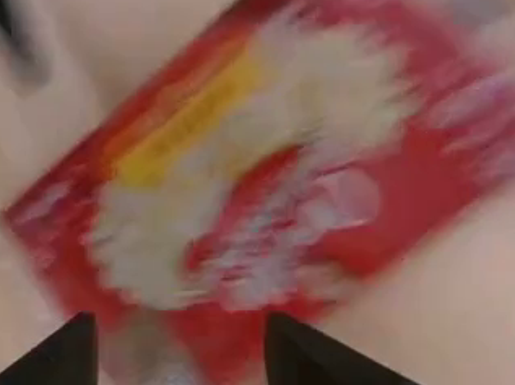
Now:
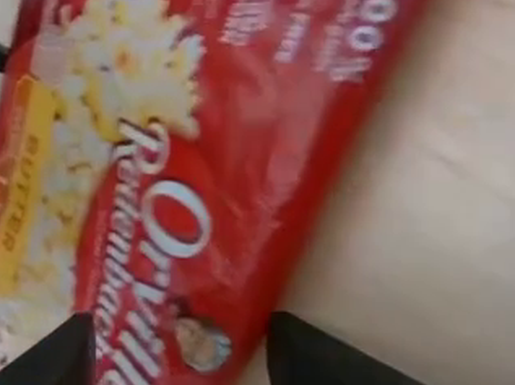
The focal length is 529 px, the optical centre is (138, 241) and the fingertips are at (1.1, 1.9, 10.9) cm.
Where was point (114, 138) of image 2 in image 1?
[305, 128]
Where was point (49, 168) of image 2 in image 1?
[234, 116]
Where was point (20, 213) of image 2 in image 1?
[185, 133]
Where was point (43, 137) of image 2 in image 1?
[240, 90]
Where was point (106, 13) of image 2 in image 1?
[346, 46]
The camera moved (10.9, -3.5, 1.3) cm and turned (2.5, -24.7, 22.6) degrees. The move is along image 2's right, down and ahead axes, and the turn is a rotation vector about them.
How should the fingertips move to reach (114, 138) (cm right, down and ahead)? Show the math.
Same point in image 1: (305, 128)
Lens distortion: small
Without the rotation = (305, 128) rotated by (-2.5, 24.7, -22.6) degrees = (531, 6)
Shift in x = 531 - 114 = 417 px
Pixels from centre = 531 - 138 = 393 px
Depth = (focal length * move right - pixels from centre * move ahead) / shift = (529 * 10.9 - 393 * 1.3) / 417 = (5766.1 - 510.9) / 417 = 5255.2 / 417 = 12.6 cm
Right of the camera = (x - centre x) * depth / focal length = (114 - 138) * 12.6 / 529 = -0.6 cm
Down from the camera = (y - centre y) * depth / focal length = (138 - 241) * 12.6 / 529 = -2.5 cm
Offset = (right, down, depth) - fingertips = (-0.6, -2.5, 12.6) - (1.1, 1.9, 10.9) = (-1.7, -4.4, 1.7) cm
Would closing now pinch that exact spot? no
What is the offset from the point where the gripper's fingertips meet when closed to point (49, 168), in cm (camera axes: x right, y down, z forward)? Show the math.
Same point in image 1: (234, 116)
Lens distortion: small
Without the rotation = (234, 116) rotated by (-2.5, 24.7, -22.6) degrees = (432, 40)
Shift in x = 432 - 49 = 383 px
Pixels from centre = 432 - 138 = 294 px
Depth = (focal length * move right - pixels from centre * move ahead) / shift = (529 * 10.9 - 294 * 1.3) / 383 = (5766.1 - 382.2) / 383 = 5383.9 / 383 = 14.1 cm
Right of the camera = (x - centre x) * depth / focal length = (49 - 138) * 14.1 / 529 = -2.4 cm
Down from the camera = (y - centre y) * depth / focal length = (168 - 241) * 14.1 / 529 = -1.9 cm
Offset = (right, down, depth) - fingertips = (-2.4, -1.9, 14.1) - (1.1, 1.9, 10.9) = (-3.5, -3.8, 3.2) cm
Would closing now pinch that exact spot? no
